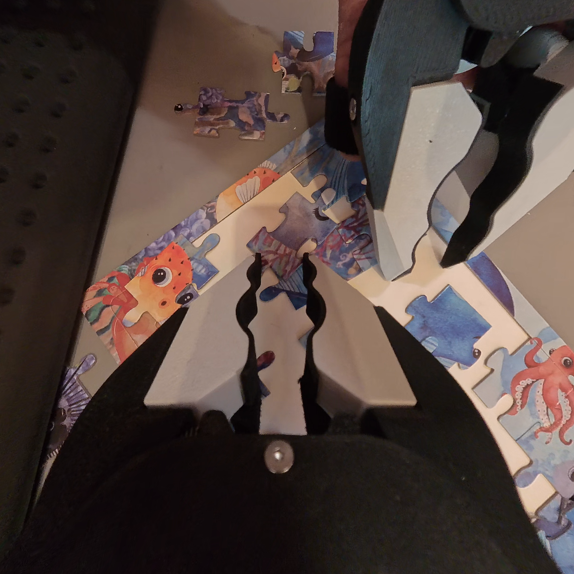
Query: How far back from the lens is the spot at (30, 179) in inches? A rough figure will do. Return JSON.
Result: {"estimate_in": 5}
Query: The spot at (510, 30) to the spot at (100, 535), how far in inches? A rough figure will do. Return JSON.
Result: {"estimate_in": 5}
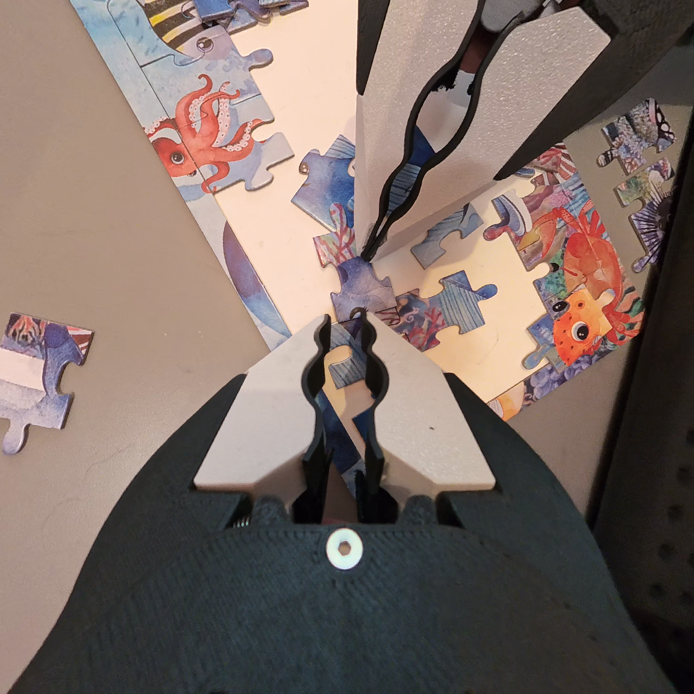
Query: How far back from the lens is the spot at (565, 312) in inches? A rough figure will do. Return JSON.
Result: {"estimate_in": 7}
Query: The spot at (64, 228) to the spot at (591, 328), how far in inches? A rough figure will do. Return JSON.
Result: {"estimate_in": 11}
